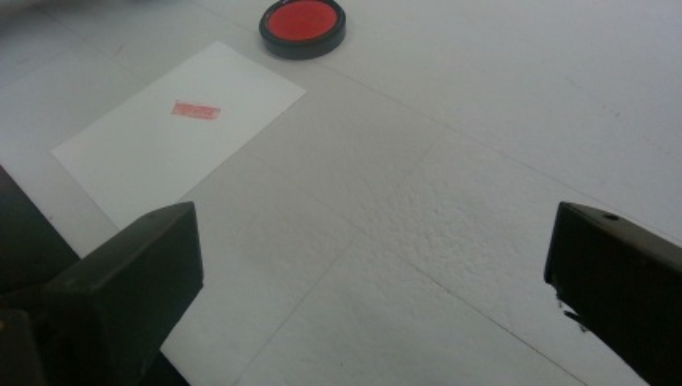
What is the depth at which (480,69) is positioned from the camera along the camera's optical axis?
25.1cm

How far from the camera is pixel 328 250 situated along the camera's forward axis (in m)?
0.187

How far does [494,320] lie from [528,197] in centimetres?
7.4

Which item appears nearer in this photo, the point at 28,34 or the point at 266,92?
the point at 266,92

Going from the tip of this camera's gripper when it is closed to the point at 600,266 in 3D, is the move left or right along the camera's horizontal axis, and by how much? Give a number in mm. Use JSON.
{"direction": "right", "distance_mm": 48}

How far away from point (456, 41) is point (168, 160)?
0.746ft

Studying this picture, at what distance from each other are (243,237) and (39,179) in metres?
0.149

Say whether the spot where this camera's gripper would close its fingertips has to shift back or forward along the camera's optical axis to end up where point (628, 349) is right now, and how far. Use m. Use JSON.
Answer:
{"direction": "back", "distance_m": 0.043}

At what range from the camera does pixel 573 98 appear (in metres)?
0.231

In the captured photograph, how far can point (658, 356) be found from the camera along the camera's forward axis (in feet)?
0.208

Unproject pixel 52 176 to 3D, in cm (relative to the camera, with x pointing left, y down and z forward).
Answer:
(18.8, -1.1, 22.7)

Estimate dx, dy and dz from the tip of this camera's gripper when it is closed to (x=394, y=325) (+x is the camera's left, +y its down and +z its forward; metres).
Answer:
(-0.017, 0.056, 0.052)

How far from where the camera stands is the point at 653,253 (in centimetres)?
6.4

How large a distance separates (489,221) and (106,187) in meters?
0.231

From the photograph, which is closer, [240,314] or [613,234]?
[613,234]

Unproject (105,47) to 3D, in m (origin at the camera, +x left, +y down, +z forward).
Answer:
(0.200, -0.123, 0.295)

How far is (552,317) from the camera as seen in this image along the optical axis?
161mm

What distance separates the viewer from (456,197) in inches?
7.81

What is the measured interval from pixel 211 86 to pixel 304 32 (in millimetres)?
81

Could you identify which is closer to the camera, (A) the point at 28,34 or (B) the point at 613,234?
(B) the point at 613,234

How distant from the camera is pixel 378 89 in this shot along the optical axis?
0.247 meters

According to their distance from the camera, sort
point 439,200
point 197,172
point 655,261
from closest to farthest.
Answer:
point 655,261 < point 439,200 < point 197,172

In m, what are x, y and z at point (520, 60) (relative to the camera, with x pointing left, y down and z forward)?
(-0.131, -0.096, 0.253)

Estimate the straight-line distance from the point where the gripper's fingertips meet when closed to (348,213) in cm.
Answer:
8.6

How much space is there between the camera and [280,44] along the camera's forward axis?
0.263 m

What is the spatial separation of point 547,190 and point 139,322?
8.05 inches

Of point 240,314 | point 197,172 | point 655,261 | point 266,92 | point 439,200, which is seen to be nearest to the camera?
point 655,261
